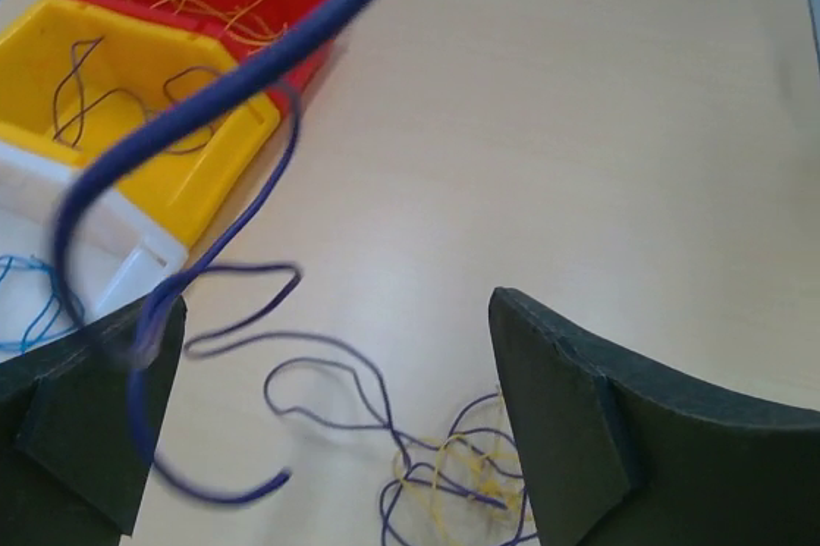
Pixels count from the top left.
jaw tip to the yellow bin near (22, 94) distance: 0.345 meters.
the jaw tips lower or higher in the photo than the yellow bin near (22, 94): Lower.
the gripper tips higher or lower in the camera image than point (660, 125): Lower.
